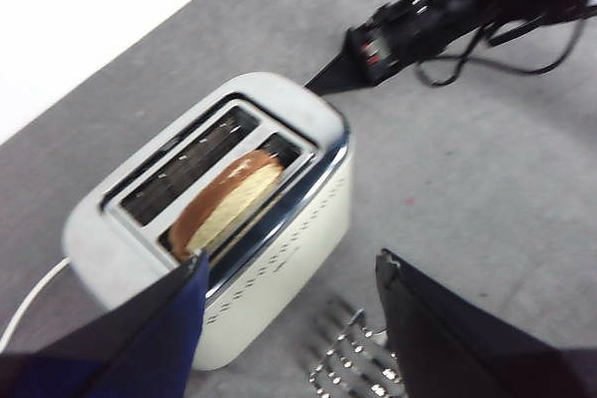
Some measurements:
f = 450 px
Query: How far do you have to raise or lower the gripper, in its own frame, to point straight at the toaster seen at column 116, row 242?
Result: 109 millimetres down
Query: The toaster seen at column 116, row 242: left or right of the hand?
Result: left
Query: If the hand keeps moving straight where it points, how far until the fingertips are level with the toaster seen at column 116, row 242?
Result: about 210 millimetres
